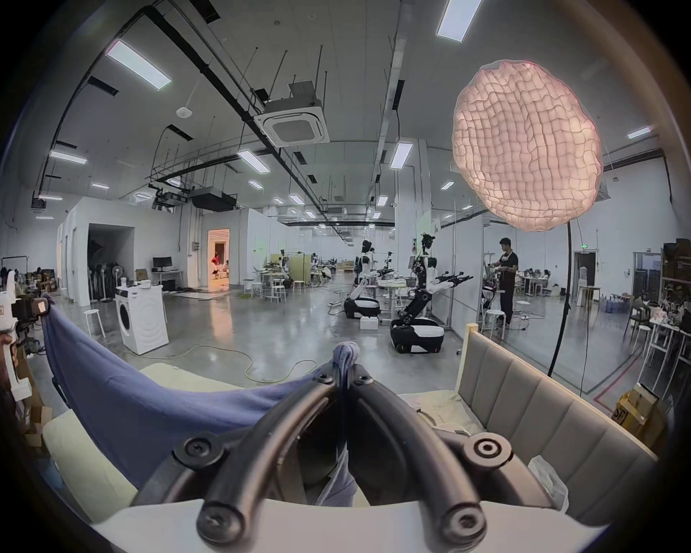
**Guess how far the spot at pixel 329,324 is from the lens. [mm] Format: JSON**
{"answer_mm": 3709}

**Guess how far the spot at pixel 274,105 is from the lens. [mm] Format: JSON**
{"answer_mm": 2194}

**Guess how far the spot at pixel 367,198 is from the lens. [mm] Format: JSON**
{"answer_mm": 7801}

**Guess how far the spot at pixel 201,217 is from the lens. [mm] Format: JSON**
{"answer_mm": 6458}

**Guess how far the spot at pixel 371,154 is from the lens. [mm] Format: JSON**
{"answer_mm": 6350}

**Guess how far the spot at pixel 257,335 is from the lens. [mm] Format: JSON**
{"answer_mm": 2956}

